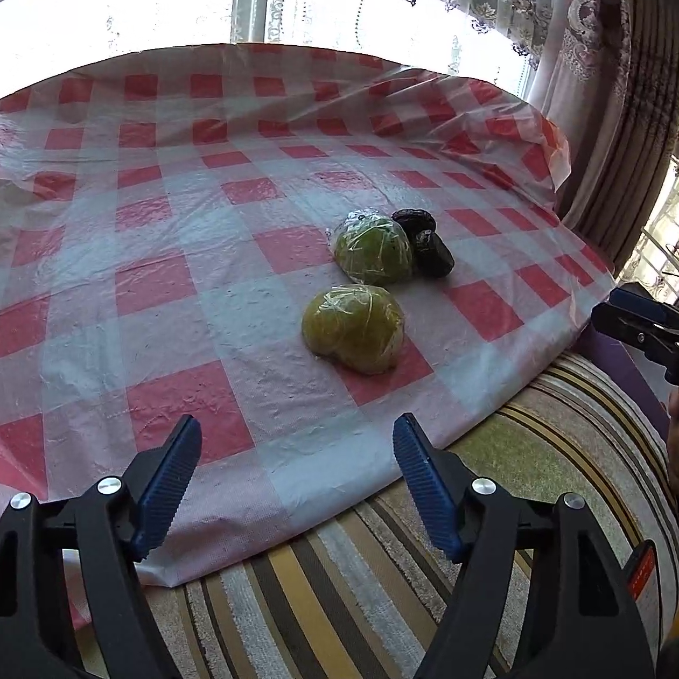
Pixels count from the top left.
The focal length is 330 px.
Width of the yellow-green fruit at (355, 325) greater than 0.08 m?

No.

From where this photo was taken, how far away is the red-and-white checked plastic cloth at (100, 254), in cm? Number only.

23.6

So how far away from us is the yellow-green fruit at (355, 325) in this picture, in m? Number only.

0.176

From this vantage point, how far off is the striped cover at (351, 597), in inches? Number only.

3.8

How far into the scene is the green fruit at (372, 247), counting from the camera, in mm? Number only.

219

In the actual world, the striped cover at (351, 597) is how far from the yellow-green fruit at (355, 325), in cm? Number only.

13.2

